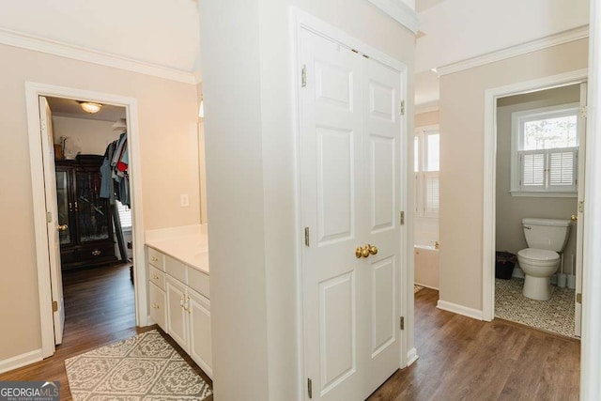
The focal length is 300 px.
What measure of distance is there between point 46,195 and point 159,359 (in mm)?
1597

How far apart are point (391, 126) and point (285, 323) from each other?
4.54 ft

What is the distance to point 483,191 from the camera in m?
2.86

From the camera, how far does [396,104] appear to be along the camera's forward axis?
205 centimetres

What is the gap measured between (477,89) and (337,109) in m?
2.03

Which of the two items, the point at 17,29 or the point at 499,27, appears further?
the point at 499,27

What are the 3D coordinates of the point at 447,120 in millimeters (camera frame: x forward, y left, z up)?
(3088, -1498, 814)

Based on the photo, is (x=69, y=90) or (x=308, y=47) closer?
(x=308, y=47)

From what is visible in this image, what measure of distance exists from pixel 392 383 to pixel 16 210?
119 inches

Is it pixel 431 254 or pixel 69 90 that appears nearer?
pixel 69 90

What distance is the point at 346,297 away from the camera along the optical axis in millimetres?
1722

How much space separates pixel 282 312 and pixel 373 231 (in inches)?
31.0

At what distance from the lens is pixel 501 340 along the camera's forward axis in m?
2.54

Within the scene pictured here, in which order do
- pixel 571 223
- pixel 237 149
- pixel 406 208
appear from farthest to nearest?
1. pixel 571 223
2. pixel 406 208
3. pixel 237 149

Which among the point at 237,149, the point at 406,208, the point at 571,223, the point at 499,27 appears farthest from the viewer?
the point at 571,223

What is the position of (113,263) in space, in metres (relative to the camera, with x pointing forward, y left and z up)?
(5.18, 3.20, -1.07)

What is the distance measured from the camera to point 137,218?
2.86 meters

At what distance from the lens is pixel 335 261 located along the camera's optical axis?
1.63 meters

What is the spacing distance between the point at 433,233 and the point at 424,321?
2.10 meters

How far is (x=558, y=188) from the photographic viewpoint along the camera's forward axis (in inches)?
147

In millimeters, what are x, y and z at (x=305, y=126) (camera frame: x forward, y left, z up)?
(1444, -25, 354)

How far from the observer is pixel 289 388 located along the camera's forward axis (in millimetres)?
1459

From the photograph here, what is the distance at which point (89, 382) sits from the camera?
2137 millimetres
